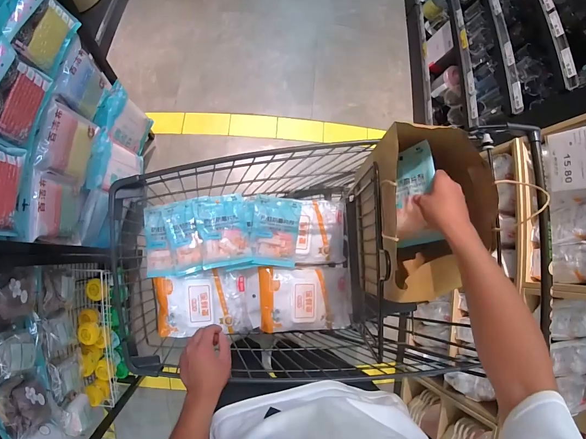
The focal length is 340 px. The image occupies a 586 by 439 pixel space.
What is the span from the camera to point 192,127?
129.7cm

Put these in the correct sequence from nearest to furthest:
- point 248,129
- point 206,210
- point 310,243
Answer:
point 206,210 < point 310,243 < point 248,129

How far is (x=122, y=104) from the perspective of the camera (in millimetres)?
871

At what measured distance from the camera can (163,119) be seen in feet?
4.208

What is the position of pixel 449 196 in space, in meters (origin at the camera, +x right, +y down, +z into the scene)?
(0.219, -0.036, 0.436)

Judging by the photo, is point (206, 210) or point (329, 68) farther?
point (329, 68)

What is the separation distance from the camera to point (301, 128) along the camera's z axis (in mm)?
1368

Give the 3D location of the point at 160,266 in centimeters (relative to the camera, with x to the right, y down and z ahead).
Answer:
(-31.1, 10.4, 73.6)

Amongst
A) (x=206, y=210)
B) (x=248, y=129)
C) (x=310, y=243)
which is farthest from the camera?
(x=248, y=129)

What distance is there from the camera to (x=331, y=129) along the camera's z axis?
4.558 feet

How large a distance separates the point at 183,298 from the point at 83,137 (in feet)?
1.503

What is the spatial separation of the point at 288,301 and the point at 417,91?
1.163 meters

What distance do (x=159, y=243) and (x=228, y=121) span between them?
0.754 metres

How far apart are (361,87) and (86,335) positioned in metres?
1.453

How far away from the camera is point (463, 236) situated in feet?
1.302

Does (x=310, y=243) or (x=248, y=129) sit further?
(x=248, y=129)

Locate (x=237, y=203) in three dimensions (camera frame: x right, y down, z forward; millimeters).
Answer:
(-134, -39, 796)

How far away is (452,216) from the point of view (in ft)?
1.374

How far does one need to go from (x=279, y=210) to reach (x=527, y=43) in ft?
3.077

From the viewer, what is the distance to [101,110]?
0.798 m

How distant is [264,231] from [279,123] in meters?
0.703

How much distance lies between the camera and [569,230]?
56.5 centimetres
